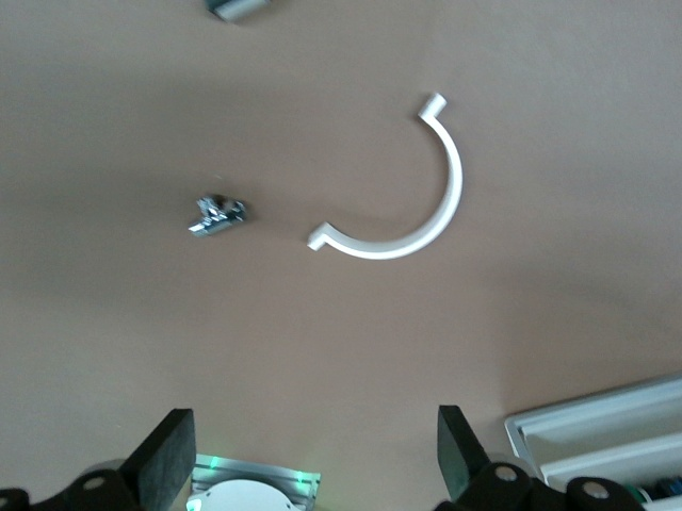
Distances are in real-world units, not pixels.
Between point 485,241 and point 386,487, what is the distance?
426 millimetres

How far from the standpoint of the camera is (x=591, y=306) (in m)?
0.480

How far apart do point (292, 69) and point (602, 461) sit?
1.747 feet

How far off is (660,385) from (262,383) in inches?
19.88

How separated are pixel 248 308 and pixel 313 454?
0.264 metres

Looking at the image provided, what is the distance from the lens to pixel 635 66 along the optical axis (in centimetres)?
36.8

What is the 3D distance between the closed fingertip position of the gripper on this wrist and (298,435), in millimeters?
470

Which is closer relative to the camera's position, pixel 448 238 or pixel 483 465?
pixel 483 465

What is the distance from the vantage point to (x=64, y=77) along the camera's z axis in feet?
1.262

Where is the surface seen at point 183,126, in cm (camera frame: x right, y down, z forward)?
(-15.7, -13.1, 40.2)

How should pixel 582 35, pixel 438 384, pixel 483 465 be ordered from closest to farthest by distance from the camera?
pixel 483 465 < pixel 582 35 < pixel 438 384

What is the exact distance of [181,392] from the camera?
0.559 metres

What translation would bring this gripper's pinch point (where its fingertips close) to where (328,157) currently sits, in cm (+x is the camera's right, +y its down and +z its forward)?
(-0.5, -16.5, 24.8)

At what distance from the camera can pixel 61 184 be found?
43.2 cm

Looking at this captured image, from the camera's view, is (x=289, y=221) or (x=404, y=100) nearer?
(x=404, y=100)

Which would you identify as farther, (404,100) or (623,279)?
(623,279)

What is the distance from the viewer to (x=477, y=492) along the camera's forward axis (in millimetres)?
97

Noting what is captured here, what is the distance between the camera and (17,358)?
1.773 feet

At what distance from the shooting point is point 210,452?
0.612m

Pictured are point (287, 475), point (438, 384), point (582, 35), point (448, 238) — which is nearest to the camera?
point (582, 35)

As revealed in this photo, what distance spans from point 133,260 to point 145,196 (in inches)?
3.22

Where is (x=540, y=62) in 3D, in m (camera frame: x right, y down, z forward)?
(0.177, -0.178, 0.369)

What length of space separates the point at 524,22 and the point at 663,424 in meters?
0.499

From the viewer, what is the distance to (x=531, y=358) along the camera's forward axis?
1.692ft

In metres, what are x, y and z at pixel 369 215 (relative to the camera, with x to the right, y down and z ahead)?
(0.026, -0.047, 0.439)

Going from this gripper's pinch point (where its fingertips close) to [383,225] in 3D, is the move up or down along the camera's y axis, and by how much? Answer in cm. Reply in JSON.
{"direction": "up", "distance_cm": 10.0}

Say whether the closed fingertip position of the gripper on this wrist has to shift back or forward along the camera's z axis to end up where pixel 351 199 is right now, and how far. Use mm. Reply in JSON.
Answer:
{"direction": "forward", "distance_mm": 267}
